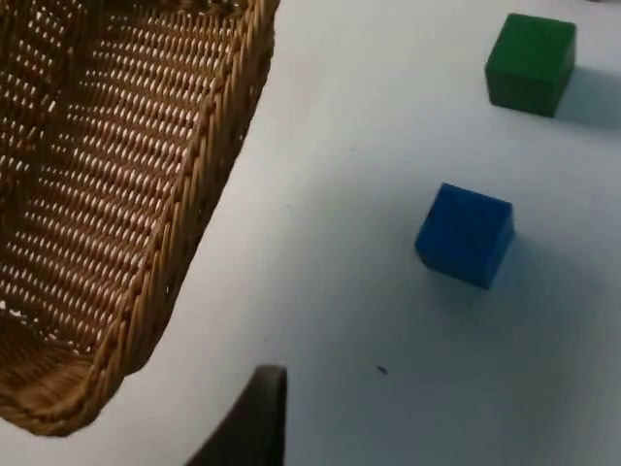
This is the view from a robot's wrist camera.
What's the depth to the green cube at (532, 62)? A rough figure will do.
17 inches

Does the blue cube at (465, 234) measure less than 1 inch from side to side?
no

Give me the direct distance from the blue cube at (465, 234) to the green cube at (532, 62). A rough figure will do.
5 inches

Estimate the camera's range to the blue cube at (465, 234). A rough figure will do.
16 inches

